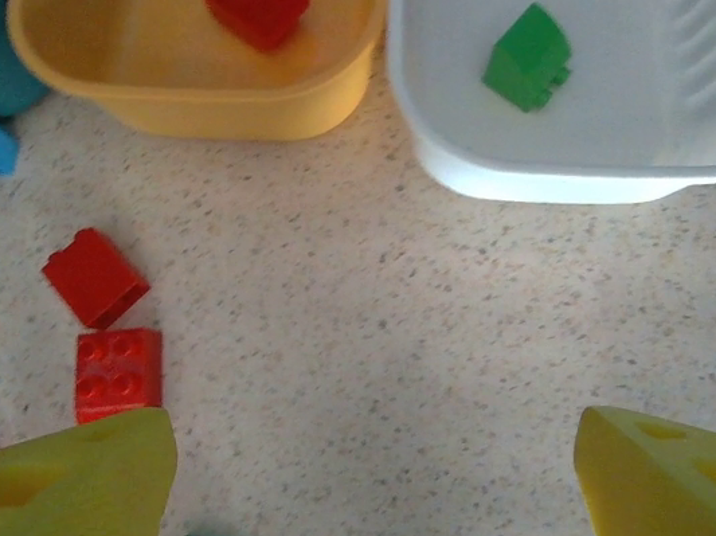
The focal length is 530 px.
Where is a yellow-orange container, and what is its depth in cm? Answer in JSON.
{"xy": [112, 22], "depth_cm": 28.3}
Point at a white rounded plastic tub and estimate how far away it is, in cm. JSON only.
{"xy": [669, 2], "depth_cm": 27.7}
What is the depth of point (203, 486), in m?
0.232
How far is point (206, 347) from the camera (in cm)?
24.8
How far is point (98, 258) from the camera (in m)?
0.246
